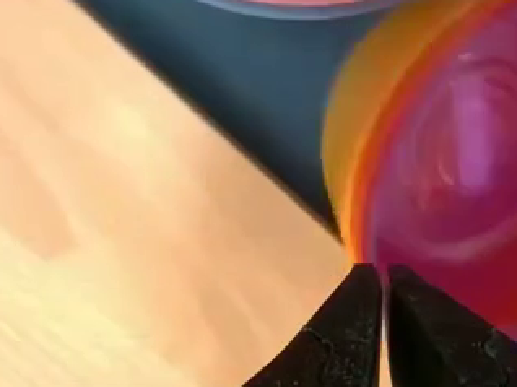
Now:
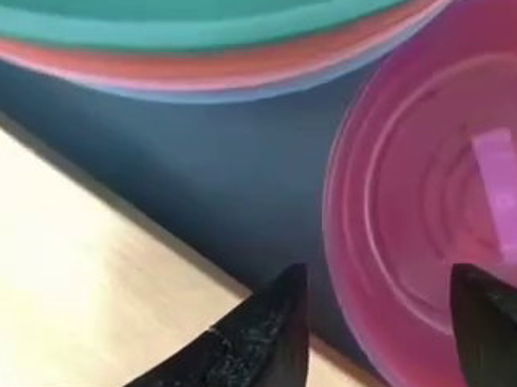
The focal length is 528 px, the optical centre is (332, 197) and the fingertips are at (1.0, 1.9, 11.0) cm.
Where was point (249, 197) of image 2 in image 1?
[270, 104]
